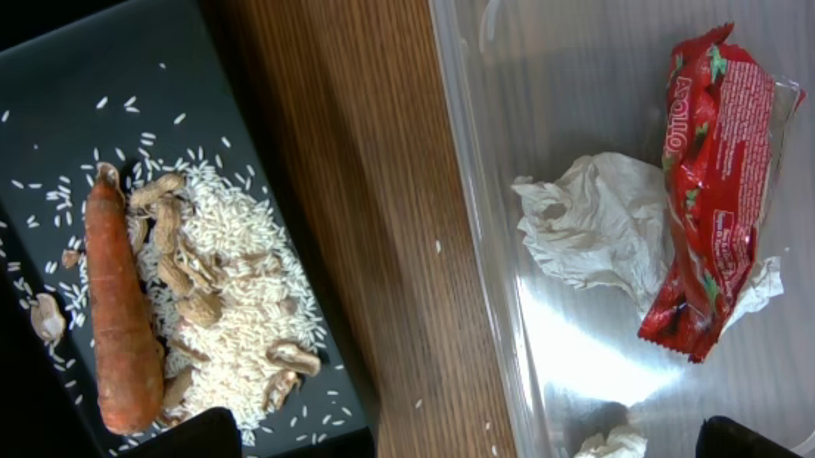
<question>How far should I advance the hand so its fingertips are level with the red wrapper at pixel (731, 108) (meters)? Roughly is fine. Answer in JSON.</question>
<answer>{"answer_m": 0.13}</answer>
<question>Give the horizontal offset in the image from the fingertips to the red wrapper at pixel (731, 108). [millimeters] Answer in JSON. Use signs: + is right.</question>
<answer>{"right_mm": 107}</answer>
